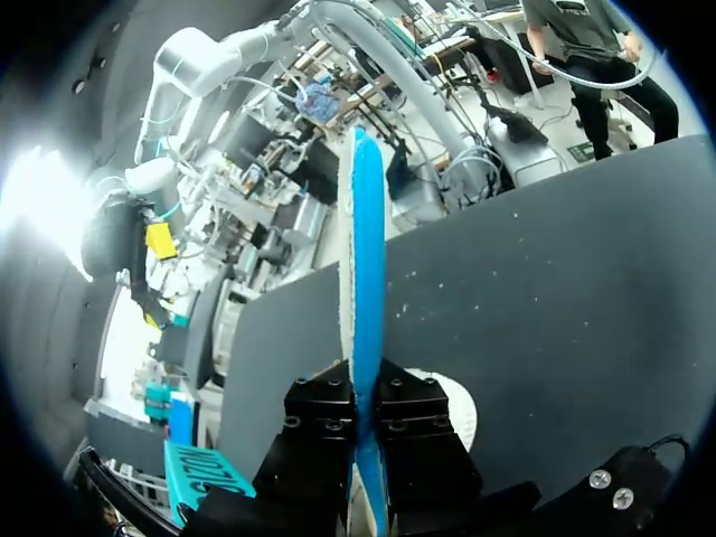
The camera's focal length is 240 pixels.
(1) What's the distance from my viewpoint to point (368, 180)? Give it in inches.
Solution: 2.8 in.
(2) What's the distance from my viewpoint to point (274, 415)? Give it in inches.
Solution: 12.1 in.
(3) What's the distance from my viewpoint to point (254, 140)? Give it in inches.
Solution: 67.7 in.
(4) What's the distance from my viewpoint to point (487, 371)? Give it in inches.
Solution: 6.1 in.
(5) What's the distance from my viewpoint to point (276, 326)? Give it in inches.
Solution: 16.3 in.
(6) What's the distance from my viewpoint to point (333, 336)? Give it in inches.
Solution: 11.6 in.
